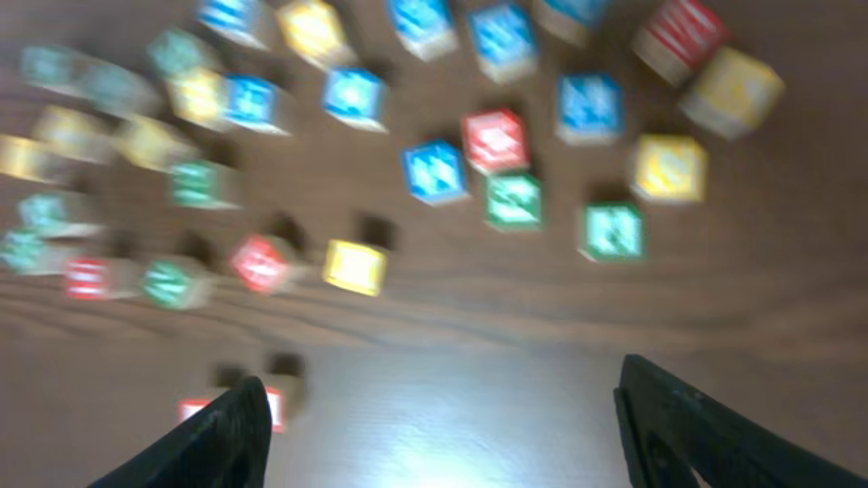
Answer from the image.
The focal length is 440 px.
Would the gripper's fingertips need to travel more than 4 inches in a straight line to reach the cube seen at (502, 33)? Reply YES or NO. YES
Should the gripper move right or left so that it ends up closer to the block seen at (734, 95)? right
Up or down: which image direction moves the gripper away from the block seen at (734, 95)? down
